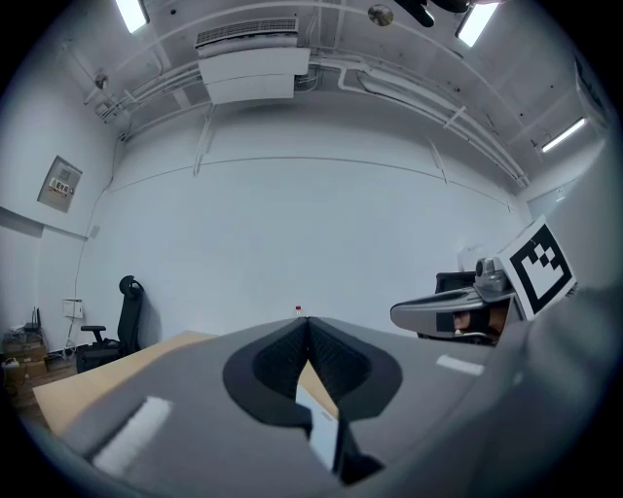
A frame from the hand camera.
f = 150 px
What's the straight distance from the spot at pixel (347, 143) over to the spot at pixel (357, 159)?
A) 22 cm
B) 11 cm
A
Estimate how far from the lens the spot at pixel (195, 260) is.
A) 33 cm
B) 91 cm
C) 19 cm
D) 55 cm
B
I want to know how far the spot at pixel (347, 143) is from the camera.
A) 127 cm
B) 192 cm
A
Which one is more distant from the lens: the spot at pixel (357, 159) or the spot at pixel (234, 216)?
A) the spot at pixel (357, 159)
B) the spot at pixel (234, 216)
A
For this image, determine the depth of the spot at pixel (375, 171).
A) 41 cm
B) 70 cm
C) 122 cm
C
